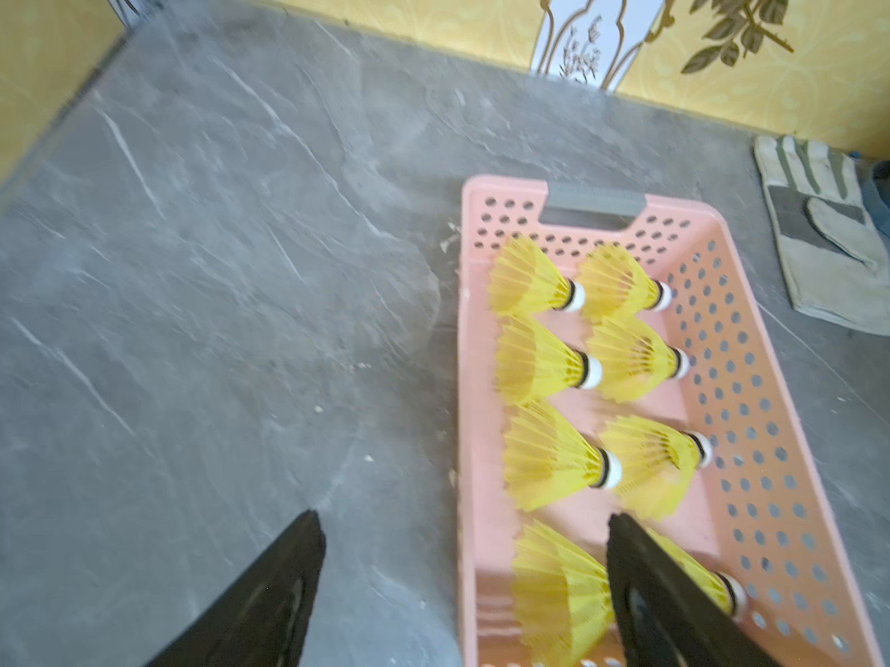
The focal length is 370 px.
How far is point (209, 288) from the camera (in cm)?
29.3
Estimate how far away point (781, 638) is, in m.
0.221
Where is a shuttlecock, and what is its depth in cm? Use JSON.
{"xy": [530, 288], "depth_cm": 28.0}
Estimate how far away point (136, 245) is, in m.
0.297
